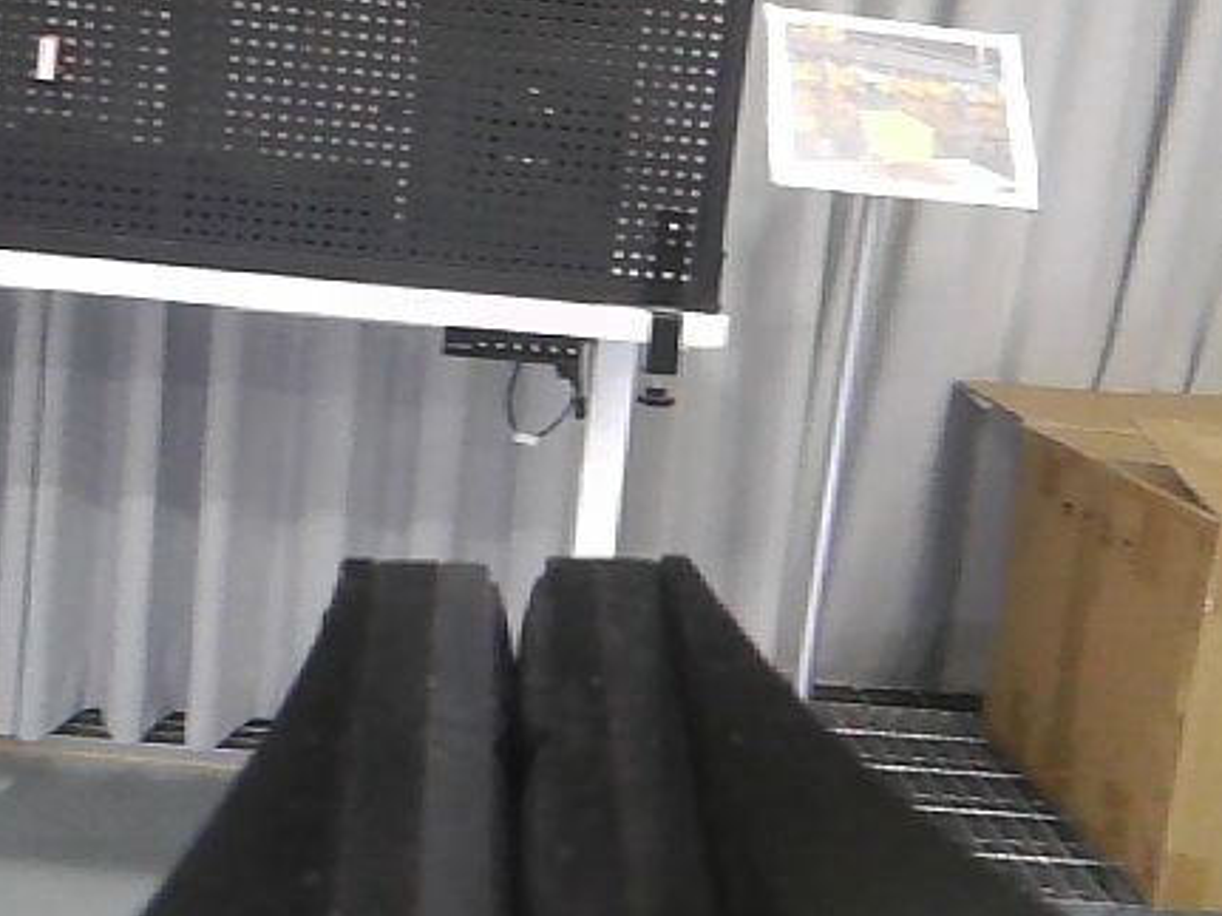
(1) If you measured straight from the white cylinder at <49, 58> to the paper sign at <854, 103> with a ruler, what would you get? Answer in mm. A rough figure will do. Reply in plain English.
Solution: The Euclidean distance from the white cylinder at <49, 58> to the paper sign at <854, 103> measures 781 mm.
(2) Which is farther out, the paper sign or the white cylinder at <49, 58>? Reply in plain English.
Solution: In terms of distance to the camera, between the paper sign and the white cylinder at <49, 58> the larger belongs to the paper sign.
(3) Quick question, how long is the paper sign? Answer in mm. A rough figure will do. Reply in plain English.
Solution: Physically, the paper sign is about 283 mm in length.
